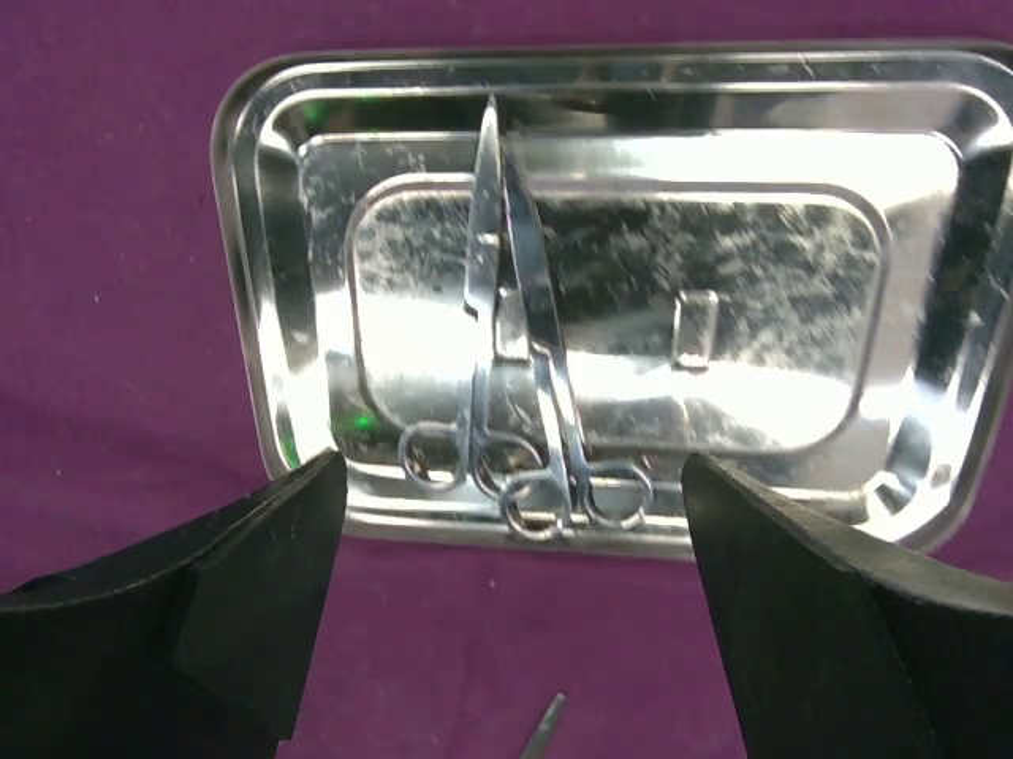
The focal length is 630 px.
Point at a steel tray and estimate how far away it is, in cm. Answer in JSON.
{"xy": [779, 244], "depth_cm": 18.9}
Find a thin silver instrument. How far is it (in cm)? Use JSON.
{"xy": [469, 434], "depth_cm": 22.7}
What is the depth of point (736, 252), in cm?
19.2
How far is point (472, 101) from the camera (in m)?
0.184
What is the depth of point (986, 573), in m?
0.223
